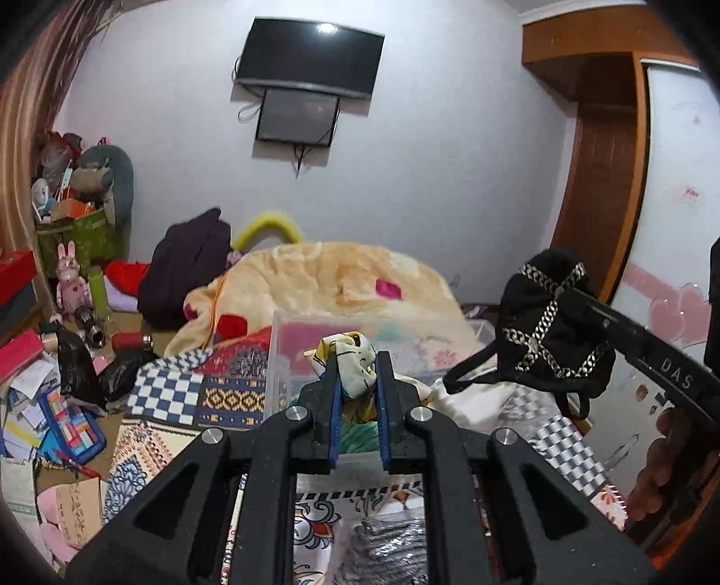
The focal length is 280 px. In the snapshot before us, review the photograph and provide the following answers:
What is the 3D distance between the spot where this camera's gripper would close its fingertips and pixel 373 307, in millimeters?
562

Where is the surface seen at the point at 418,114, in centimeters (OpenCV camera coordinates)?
(34.1, -103.8, 136.4)

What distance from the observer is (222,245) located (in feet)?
2.63

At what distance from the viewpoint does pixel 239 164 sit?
127.9cm

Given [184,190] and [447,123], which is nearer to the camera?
[184,190]

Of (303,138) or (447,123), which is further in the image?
(447,123)

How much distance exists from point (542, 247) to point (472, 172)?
1.05 metres

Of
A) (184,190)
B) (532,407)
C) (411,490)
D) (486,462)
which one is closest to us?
(486,462)

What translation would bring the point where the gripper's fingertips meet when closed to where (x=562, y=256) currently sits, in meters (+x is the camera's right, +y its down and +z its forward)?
(0.129, -0.057, 0.011)

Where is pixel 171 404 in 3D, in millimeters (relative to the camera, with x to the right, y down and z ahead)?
(-192, 115, 215)

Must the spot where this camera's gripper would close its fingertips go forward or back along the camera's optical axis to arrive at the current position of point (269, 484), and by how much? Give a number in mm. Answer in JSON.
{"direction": "back", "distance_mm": 80}

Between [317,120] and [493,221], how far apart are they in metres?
1.38

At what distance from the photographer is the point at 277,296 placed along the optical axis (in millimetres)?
704

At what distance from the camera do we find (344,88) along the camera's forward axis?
3.800 feet

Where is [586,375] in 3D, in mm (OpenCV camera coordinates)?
(131, 49, 115)

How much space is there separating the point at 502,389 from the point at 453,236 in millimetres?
1685

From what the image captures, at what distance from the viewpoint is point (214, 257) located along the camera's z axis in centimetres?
74.6

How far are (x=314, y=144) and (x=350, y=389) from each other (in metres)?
1.43

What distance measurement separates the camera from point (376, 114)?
1.32 m

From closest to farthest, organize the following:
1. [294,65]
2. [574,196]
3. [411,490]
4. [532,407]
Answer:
[411,490]
[532,407]
[294,65]
[574,196]

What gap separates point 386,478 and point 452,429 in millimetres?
151

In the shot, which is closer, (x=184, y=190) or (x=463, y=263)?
(x=184, y=190)

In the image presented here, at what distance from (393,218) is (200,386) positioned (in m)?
1.54

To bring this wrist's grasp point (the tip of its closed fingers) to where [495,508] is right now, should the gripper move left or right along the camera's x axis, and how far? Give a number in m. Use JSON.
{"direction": "right", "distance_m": 0.036}

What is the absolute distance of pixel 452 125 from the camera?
1432 mm

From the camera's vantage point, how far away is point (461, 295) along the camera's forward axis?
2047mm

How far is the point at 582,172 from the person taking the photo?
1528mm
